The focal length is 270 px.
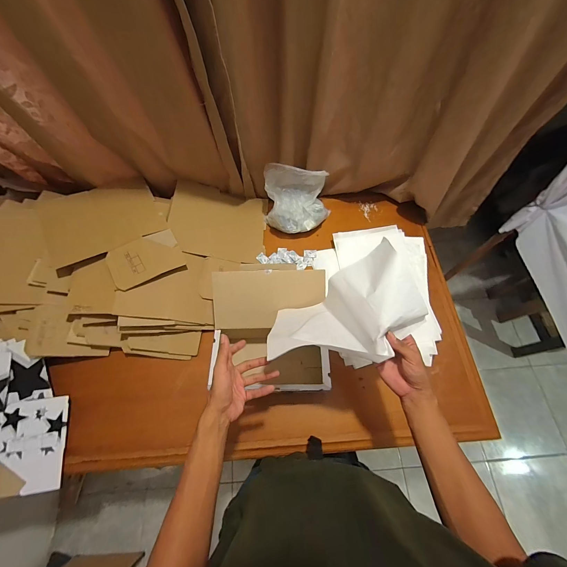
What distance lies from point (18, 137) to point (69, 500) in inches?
60.50

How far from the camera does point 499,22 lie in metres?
0.457

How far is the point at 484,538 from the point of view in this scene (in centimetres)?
35.6

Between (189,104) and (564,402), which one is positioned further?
(564,402)

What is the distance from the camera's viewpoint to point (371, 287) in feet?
1.562

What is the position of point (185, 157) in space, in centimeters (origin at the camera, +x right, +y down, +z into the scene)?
(-29.4, -37.9, 78.8)

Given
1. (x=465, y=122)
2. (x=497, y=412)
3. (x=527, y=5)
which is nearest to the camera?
(x=527, y=5)

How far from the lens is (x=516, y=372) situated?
1487 millimetres

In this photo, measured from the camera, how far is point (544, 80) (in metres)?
0.557

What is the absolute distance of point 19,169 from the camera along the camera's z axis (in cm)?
85.7

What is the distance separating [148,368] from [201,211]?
0.495 meters

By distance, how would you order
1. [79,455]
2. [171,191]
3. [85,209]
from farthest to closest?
[171,191] → [85,209] → [79,455]

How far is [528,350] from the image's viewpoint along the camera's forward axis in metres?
1.471

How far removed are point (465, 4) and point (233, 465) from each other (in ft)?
5.610

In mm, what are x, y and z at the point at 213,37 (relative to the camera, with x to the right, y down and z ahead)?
(-127, -446, 478)

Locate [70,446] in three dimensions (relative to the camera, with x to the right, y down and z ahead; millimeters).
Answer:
(-542, 413, 664)

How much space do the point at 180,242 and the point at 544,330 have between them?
1798 millimetres

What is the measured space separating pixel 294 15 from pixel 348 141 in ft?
1.116

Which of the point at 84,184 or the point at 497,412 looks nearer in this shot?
the point at 84,184

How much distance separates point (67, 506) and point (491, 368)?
7.438 ft

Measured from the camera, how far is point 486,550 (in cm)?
35.0

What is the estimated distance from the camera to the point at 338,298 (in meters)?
0.543
